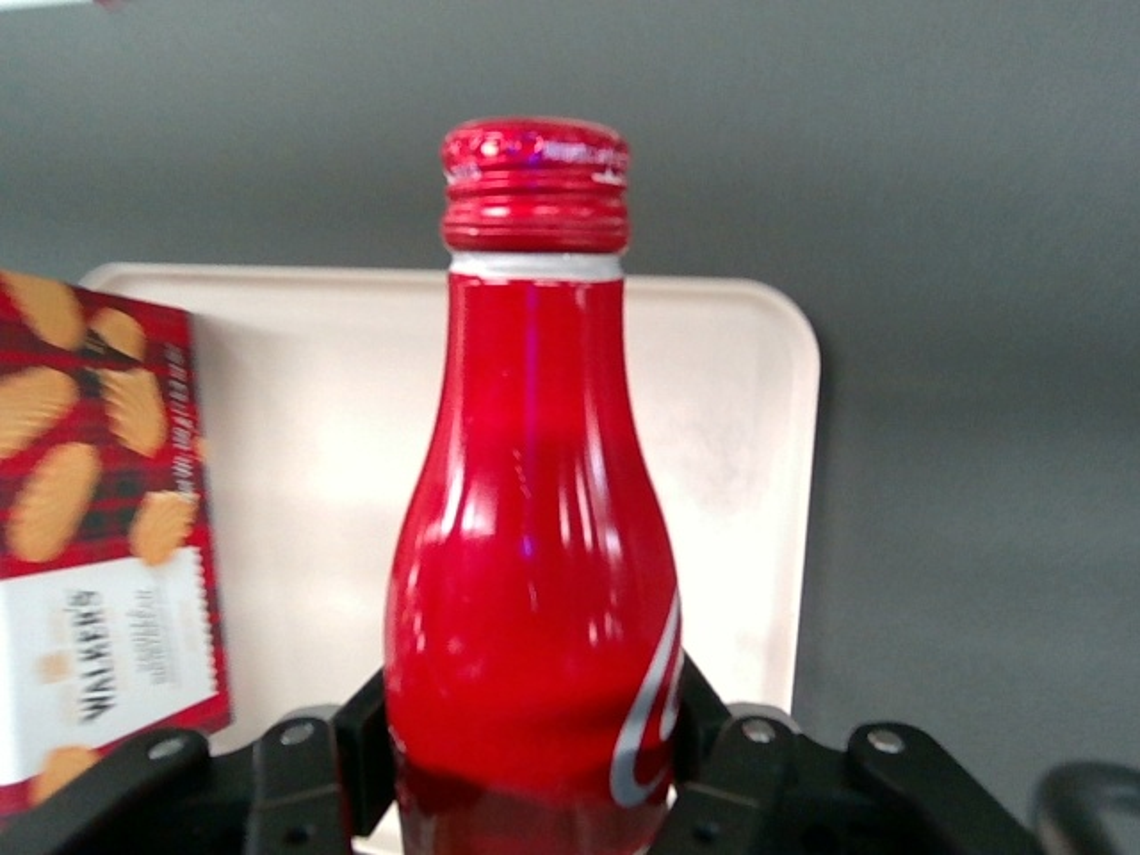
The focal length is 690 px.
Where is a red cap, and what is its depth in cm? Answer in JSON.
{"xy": [537, 186], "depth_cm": 9.1}
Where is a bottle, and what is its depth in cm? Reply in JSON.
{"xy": [531, 622], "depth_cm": 9.7}
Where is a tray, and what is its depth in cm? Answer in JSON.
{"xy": [317, 360], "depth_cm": 33.5}
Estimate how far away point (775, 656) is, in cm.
28.1
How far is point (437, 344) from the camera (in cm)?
32.2
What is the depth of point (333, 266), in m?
0.332
